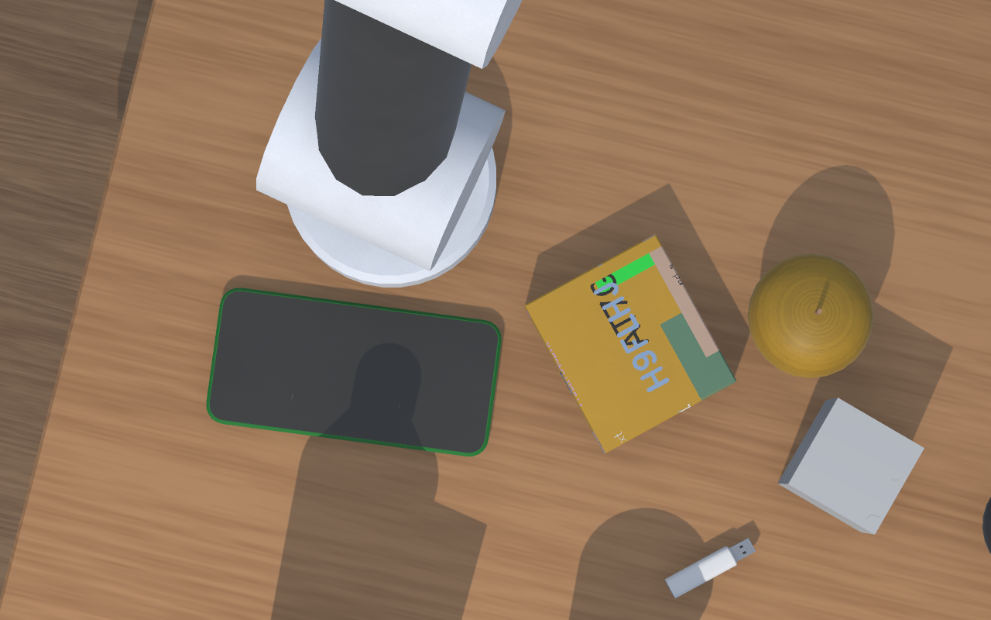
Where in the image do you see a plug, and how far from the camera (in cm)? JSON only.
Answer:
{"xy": [708, 567], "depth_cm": 141.4}

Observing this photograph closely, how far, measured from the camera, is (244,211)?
1.437 m

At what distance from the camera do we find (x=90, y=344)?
1.433m

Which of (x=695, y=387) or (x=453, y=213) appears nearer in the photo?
(x=453, y=213)

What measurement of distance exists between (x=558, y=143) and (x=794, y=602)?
0.276 m

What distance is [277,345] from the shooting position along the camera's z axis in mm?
1425

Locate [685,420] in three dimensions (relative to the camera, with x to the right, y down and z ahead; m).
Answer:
(0.102, 0.059, 1.431)

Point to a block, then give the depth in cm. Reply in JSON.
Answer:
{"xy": [851, 466], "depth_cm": 137.8}

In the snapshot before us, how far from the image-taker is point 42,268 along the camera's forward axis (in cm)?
217.8

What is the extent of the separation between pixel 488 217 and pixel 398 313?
0.238 feet

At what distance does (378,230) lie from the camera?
49.77 inches

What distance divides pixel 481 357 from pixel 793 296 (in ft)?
0.559

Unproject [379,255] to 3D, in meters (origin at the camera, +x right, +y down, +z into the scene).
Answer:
(-0.061, -0.029, 1.401)

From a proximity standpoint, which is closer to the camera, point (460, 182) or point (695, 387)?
point (460, 182)

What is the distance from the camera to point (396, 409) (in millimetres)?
1423

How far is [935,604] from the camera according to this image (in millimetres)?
1425

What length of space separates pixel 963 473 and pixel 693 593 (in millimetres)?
158

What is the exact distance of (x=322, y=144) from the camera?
4.049ft
